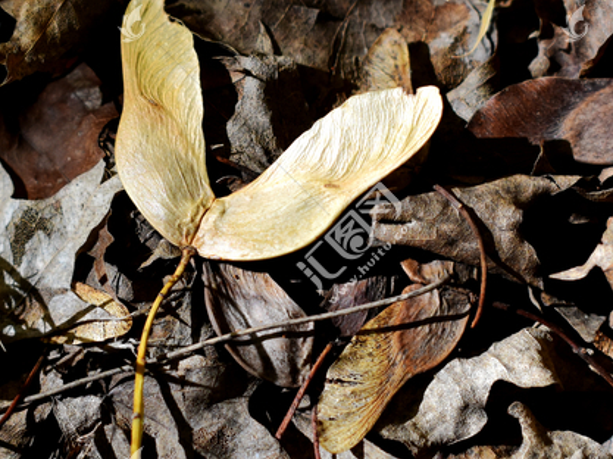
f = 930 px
Operator: Next, the distance between the yellow stem of samara @ (138, 399) and the maple seed pod @ (278, 189).
a) 6.2cm
b) 3.5cm
c) 11.0cm
Robot: b) 3.5cm
Operator: Tell me if the maple seed pod @ (278, 189) is wider than 8cm.
a) No
b) Yes
Robot: a) No
Operator: I'd like to know the distance between the gray dried leaf @ (452, 227) and the thin twig @ (200, 346).
a) 2.6cm
b) 3.9cm
Robot: b) 3.9cm
